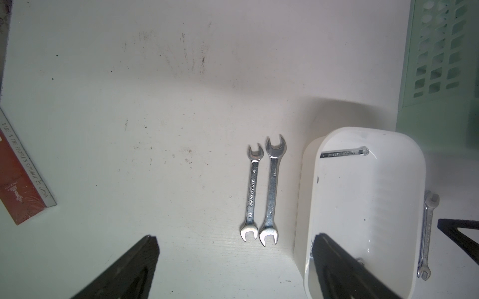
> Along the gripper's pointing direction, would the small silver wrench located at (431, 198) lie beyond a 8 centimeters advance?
yep
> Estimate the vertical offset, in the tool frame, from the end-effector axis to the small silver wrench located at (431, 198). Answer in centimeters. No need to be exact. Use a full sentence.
The up/down move of the end effector in its own frame that lines it up with the small silver wrench located at (431, 198) is 13 centimeters down.
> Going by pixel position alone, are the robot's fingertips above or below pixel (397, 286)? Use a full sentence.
The robot's fingertips appear above pixel (397, 286) in the image.
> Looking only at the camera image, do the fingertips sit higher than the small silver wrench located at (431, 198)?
Nope.
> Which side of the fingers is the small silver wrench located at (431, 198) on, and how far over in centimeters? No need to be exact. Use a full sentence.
Laterally, the small silver wrench located at (431, 198) lies away from the gripper tips by 36 centimeters to the right.
